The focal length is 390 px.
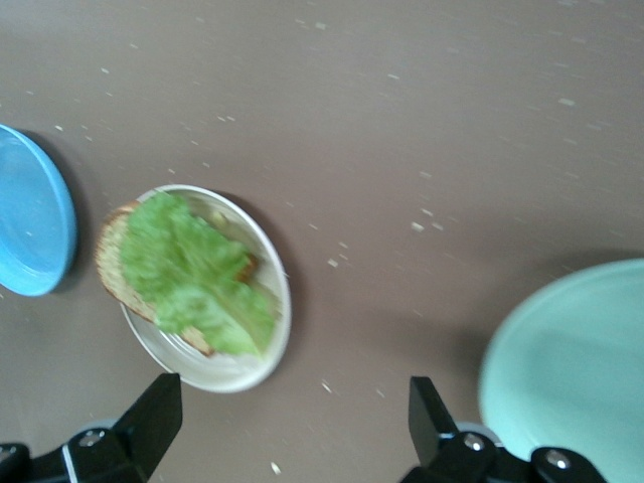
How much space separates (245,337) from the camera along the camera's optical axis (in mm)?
343

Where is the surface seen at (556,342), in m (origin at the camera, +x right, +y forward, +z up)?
(0.157, 0.261, -0.067)

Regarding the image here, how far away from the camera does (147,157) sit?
0.376 m

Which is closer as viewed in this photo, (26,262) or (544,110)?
(544,110)

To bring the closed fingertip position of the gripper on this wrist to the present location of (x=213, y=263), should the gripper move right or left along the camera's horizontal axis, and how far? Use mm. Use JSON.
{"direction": "left", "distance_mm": 82}

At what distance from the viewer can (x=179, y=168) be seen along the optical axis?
36.4 cm

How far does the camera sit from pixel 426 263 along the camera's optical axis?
292 mm

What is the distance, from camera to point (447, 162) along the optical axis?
0.885ft

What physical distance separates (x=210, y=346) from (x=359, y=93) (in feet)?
0.811

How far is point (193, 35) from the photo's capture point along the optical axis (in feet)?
1.064

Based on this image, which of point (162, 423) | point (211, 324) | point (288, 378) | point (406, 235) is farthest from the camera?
point (288, 378)

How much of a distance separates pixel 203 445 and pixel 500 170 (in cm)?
41.8

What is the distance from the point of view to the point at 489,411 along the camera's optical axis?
273 millimetres

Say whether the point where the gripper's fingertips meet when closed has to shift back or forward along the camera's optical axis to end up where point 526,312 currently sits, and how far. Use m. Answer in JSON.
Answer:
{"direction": "forward", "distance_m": 0.083}

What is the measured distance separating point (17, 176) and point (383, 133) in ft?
1.433

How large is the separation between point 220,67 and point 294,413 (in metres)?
0.321

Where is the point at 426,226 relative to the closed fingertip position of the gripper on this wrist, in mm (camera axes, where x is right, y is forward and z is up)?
(85, 122, 72)

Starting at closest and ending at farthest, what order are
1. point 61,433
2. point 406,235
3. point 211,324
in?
point 406,235 → point 211,324 → point 61,433

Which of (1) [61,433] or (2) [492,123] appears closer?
(2) [492,123]

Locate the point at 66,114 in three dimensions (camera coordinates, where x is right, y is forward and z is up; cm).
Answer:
(-27.0, 40.3, 13.5)

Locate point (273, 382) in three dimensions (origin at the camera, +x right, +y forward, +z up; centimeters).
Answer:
(-5.0, 37.9, -13.6)

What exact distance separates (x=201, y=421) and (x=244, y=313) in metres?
0.177

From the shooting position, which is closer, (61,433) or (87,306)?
(87,306)

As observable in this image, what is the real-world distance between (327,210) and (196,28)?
0.188 meters

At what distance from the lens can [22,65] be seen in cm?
41.2

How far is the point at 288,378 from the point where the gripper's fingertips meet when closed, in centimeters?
21.9

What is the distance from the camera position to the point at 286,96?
305 millimetres
